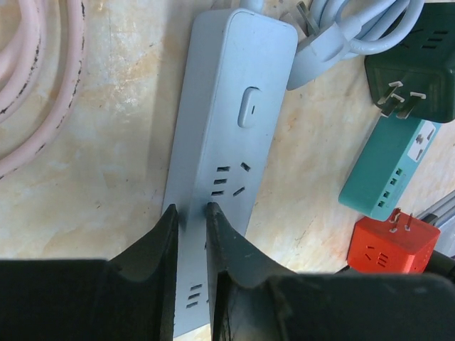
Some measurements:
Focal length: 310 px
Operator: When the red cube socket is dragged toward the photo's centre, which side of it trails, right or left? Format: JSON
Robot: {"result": "right"}
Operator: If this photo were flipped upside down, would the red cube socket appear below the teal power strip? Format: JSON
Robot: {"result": "no"}
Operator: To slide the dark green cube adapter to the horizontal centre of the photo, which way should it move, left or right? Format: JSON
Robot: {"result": "left"}
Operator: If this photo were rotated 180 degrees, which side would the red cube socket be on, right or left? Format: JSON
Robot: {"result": "left"}
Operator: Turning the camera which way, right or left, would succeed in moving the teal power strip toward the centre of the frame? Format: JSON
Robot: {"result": "right"}
